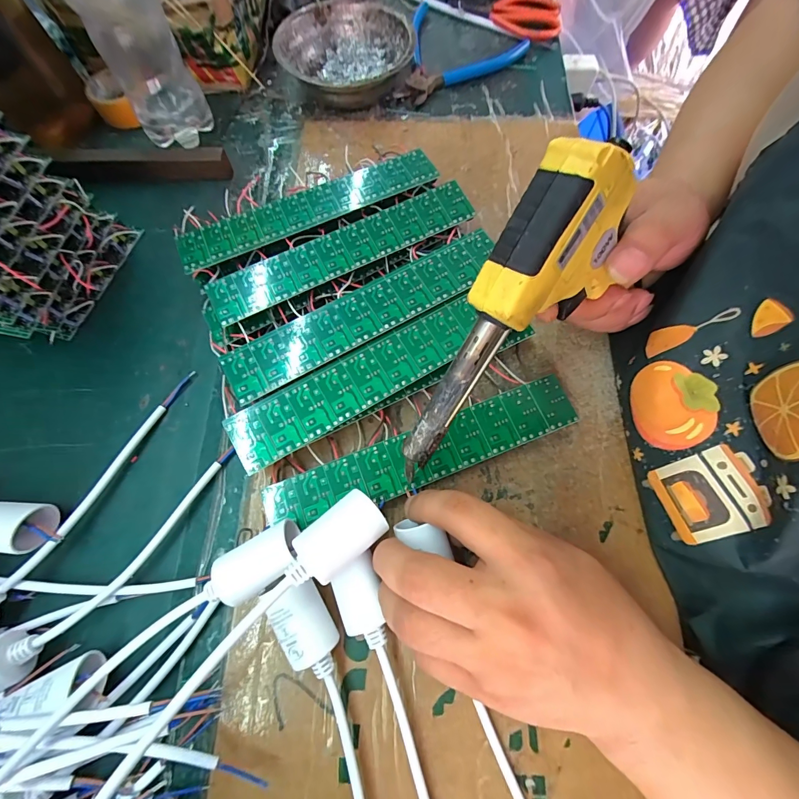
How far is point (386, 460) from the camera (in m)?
0.236
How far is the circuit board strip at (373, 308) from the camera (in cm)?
25.6
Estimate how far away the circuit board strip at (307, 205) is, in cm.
30.1
